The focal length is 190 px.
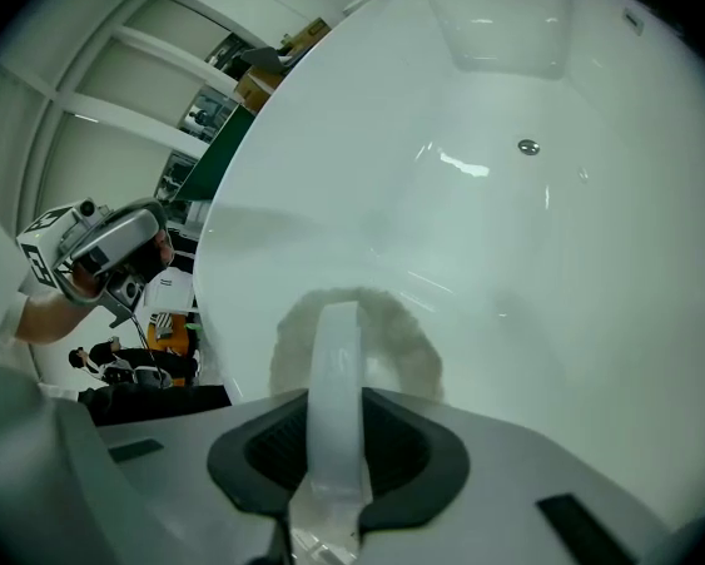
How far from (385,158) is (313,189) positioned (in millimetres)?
274

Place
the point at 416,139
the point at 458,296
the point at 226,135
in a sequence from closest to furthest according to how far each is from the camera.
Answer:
the point at 458,296
the point at 416,139
the point at 226,135

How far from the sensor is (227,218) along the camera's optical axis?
0.37m

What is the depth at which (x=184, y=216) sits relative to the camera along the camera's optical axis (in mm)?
1985

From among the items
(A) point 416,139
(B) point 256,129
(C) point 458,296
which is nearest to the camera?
(B) point 256,129

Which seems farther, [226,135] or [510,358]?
[226,135]

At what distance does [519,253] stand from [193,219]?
3100mm

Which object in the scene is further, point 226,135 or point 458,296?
point 226,135

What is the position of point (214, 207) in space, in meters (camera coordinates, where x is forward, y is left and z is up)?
(0.343, 0.295, 0.166)

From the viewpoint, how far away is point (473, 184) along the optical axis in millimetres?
471

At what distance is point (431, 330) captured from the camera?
45.6 centimetres

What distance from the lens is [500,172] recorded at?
0.43 meters

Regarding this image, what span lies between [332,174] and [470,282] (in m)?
0.48

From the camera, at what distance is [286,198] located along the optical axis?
0.45m

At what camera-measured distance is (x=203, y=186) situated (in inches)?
60.76

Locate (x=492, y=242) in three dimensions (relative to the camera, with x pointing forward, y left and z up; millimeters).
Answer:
(423, -358, 106)

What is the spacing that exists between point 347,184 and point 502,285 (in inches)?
20.03

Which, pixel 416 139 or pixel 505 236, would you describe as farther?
pixel 416 139

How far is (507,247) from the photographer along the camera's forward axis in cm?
40.1

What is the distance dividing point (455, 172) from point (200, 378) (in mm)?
3189

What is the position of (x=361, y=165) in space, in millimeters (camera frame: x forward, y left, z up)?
(553, -29, 369)

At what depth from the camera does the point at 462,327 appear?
16.59 inches

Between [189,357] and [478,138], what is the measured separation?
3502 millimetres
